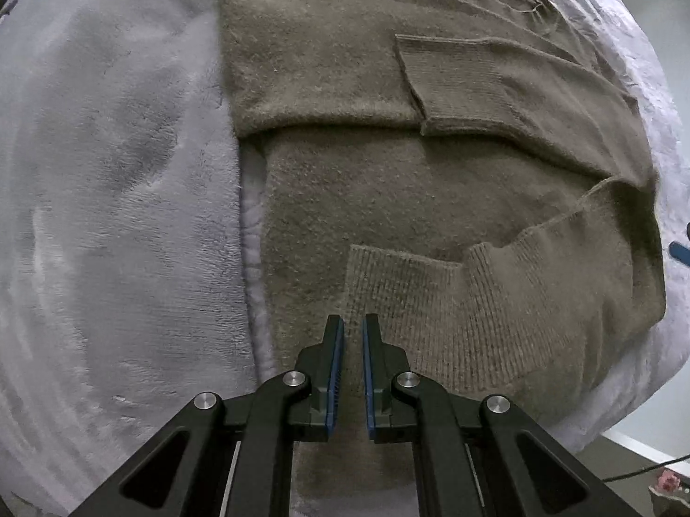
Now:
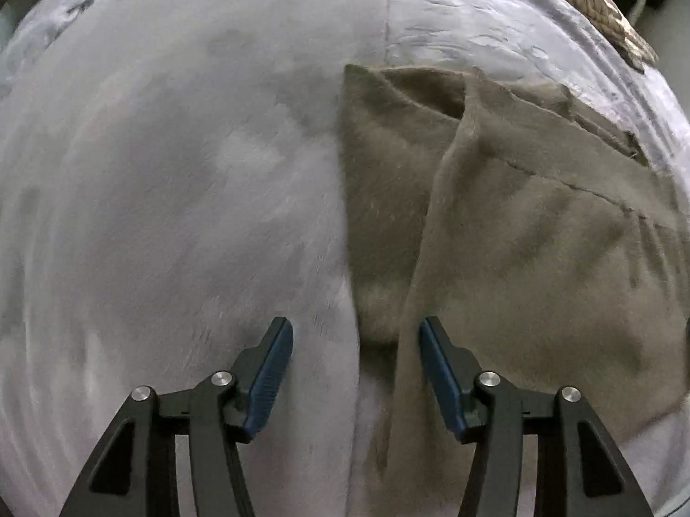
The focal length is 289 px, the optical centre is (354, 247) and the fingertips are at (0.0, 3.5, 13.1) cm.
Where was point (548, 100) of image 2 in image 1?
out of view
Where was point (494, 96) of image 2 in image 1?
out of view
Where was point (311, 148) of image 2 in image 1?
[195, 19]
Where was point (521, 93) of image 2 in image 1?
out of view
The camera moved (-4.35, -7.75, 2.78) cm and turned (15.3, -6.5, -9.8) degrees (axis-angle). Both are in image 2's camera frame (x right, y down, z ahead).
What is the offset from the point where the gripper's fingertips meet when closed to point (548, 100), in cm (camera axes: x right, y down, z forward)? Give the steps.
In image 1: out of view, so can't triangulate
Depth ≈ 18.4 cm
Right of the camera ≈ 16.8 cm
Down from the camera ≈ -12.7 cm
From the fingertips = (right, down, depth) - fingertips = (16.8, -12.7, 18.4) - (0.0, 3.5, 13.1) = (16.8, -16.2, 5.3) cm
Between the fingers? no
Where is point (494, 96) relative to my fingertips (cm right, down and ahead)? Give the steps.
In image 1: out of view, so can't triangulate
Depth ≈ 16.5 cm
Right of the camera ≈ 9.8 cm
Down from the camera ≈ -10.6 cm
From the fingertips = (right, down, depth) - fingertips = (9.8, -10.6, 16.5) - (0.0, 3.5, 13.1) = (9.8, -14.1, 3.4) cm
Between the fingers? no
